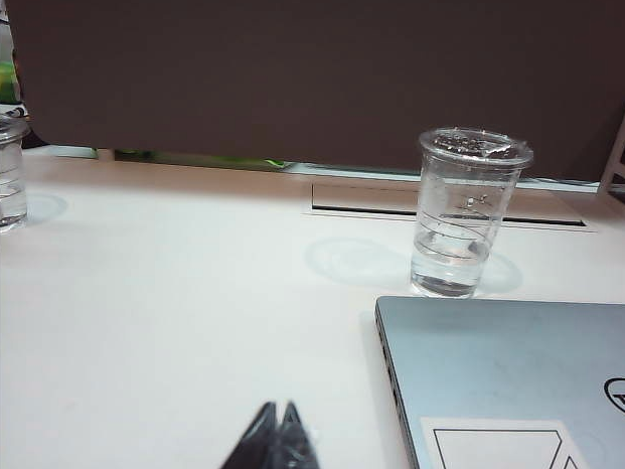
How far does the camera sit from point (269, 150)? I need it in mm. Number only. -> 700
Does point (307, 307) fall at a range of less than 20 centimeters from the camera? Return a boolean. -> false
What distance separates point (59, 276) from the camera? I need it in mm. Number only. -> 423
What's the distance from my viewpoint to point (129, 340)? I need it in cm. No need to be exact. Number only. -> 35
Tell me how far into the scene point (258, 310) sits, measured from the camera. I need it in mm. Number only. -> 396
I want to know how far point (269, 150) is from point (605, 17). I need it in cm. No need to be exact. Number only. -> 49
